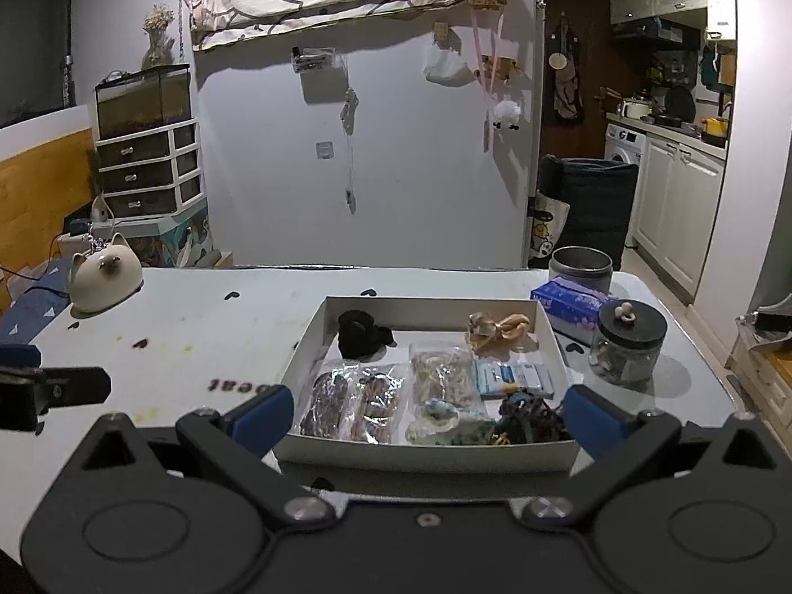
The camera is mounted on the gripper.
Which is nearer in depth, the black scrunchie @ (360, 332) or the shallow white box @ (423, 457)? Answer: The shallow white box.
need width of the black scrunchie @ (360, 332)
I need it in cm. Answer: ~8 centimeters.
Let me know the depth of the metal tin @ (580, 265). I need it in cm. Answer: ~74 centimeters.
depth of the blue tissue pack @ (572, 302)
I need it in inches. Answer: ~24 inches.
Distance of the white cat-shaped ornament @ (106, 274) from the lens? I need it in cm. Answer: ~65 centimeters.
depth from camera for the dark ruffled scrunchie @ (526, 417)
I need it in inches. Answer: ~16 inches.
